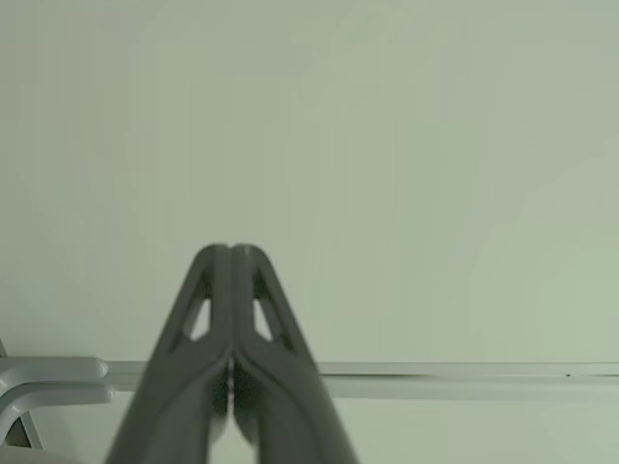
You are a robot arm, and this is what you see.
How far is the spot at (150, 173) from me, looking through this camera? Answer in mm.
approx. 696 millimetres

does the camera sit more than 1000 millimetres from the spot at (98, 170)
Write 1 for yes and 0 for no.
0

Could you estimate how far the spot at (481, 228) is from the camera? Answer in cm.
approx. 75.5 centimetres

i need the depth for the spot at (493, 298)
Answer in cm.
approx. 82.8 centimetres

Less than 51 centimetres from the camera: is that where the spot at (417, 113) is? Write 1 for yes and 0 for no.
0

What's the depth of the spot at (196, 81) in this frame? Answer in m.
approx. 0.632 metres

